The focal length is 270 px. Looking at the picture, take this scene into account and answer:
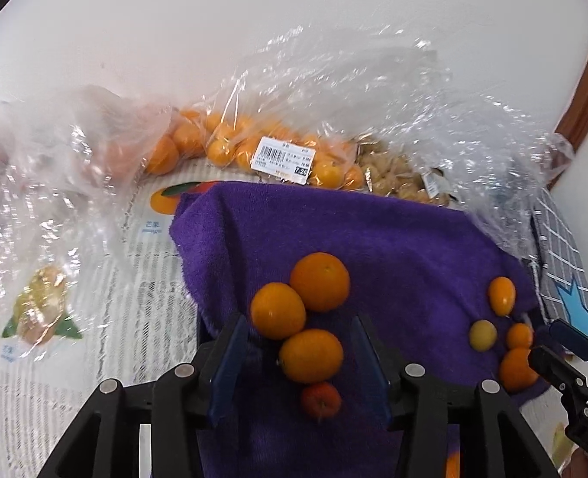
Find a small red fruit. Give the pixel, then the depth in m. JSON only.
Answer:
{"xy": [321, 399], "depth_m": 0.126}

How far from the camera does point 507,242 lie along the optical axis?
0.790 ft

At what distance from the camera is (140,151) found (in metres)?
0.198

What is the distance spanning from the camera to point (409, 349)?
0.173 metres

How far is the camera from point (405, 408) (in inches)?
2.44

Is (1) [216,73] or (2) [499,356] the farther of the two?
(1) [216,73]

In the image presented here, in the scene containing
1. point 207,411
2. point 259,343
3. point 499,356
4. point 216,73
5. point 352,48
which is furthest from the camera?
point 216,73

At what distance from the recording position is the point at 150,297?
0.162m

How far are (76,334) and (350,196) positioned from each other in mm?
239

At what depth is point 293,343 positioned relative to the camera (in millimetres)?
137

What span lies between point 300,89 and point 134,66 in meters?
0.212

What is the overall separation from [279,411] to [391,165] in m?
0.260

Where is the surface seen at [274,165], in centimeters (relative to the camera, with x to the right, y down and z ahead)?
(-1.9, -7.1, 25.3)

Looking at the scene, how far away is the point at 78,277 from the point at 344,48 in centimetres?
32.7

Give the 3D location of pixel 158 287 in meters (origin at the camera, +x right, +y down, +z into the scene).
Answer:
(-0.096, 0.034, 0.168)

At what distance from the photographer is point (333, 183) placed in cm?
25.5

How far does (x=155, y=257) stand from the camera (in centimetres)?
18.3

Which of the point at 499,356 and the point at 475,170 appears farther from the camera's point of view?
the point at 475,170

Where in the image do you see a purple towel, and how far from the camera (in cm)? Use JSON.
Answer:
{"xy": [390, 245], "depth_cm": 23.7}
